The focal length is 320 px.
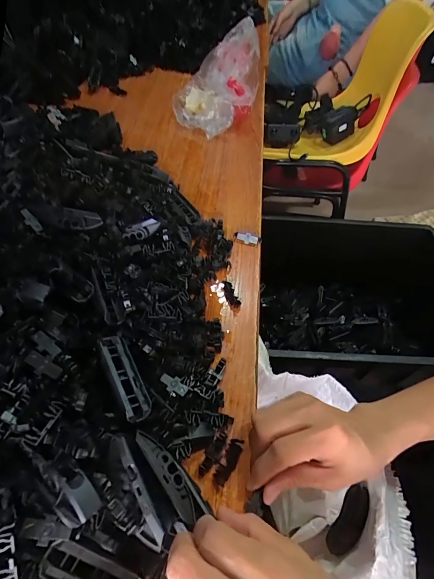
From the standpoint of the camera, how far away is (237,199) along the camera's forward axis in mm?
457

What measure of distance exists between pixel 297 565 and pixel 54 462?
0.151 metres

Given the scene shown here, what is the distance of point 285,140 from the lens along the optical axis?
0.893 metres

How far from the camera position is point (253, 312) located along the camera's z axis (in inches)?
13.37

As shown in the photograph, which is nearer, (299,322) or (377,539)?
(377,539)

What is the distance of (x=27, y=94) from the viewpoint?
57.5 cm

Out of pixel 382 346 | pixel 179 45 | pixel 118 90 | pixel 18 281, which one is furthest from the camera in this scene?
pixel 382 346

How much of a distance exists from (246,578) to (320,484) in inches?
4.04

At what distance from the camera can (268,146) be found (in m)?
0.883

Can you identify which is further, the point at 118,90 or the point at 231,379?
the point at 118,90

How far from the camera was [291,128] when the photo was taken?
2.894 feet

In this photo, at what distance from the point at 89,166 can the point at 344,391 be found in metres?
0.399

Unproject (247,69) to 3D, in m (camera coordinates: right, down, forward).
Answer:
(0.051, -0.369, 0.532)

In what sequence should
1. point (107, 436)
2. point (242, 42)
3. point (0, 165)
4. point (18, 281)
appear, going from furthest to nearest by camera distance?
point (242, 42), point (0, 165), point (18, 281), point (107, 436)

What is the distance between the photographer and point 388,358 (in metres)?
0.623

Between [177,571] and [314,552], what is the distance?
0.248 metres

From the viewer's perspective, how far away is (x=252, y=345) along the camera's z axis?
0.318m

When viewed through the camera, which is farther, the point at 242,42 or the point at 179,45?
the point at 179,45

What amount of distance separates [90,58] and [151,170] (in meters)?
0.429

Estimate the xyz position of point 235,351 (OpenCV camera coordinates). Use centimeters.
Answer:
(1.8, 6.1, 31.4)

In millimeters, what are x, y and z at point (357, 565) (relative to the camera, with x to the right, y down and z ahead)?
(130, 255, 292)

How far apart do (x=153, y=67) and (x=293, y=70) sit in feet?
2.396

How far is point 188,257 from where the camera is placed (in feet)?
1.203
